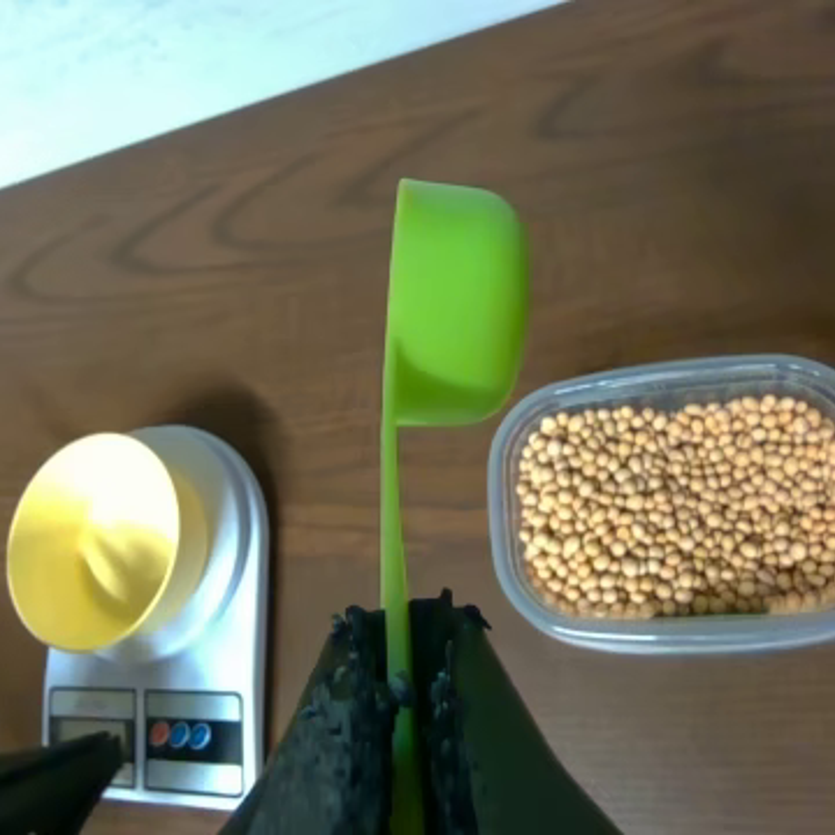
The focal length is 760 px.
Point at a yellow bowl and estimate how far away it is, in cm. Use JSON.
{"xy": [93, 534], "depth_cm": 45.6}
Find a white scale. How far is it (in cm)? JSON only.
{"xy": [170, 687], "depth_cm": 43.6}
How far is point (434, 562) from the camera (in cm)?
42.1
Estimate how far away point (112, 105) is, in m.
0.58
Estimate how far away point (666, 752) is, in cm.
35.1
